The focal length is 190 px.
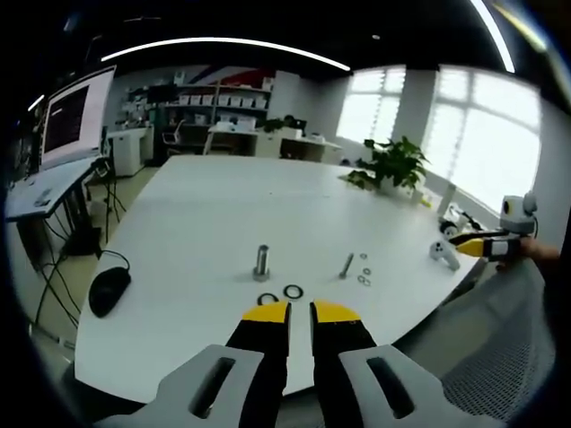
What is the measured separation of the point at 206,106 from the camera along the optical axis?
436.0 cm

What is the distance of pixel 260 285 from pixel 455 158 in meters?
2.766

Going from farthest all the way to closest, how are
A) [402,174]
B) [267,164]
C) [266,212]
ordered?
[267,164] → [402,174] → [266,212]

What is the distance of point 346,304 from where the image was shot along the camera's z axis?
0.984 ft

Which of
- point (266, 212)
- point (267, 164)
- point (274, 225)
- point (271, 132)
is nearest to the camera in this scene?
point (274, 225)

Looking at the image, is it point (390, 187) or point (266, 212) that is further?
point (390, 187)

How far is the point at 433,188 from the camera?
6.608 feet

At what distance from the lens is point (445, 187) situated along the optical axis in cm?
182.0

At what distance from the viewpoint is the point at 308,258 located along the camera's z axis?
40.1cm

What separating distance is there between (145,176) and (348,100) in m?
4.642

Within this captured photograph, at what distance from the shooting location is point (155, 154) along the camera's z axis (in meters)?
3.415

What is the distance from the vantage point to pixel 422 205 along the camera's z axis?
995 millimetres

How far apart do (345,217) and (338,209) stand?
5.8cm

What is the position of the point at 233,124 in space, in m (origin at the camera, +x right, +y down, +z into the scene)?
(-0.928, -1.581, 3.012)

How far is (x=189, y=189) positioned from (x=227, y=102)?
16.667 ft

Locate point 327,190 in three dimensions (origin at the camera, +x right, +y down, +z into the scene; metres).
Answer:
(0.185, -0.105, 0.830)

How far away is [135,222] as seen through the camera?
1.258 feet

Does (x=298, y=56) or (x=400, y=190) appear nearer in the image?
(x=400, y=190)

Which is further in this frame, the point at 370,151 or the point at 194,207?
the point at 370,151

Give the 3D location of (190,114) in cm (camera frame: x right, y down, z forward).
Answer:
(-267.8, -276.7, 429.8)

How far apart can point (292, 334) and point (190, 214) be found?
397 millimetres

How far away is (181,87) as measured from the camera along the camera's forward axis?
3.855 metres

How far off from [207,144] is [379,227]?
321.1 cm
